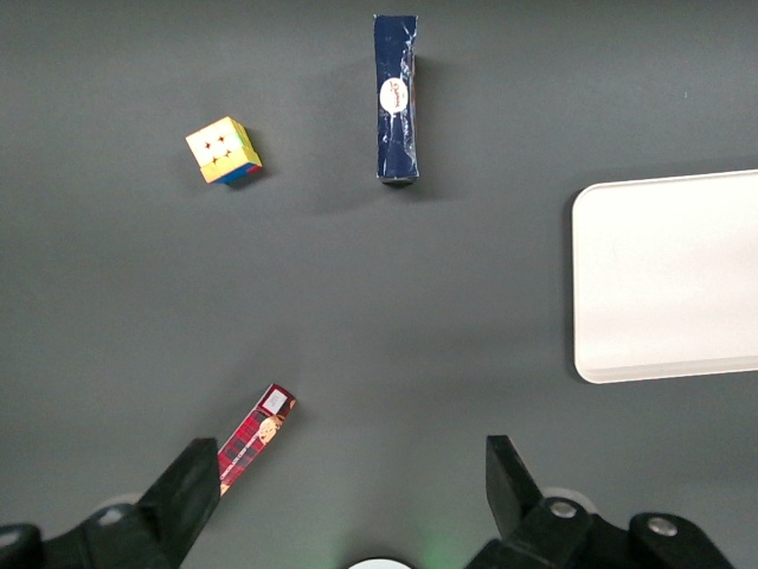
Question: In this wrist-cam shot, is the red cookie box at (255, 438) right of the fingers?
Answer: No

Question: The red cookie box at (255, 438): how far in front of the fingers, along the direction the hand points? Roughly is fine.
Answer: 37 cm

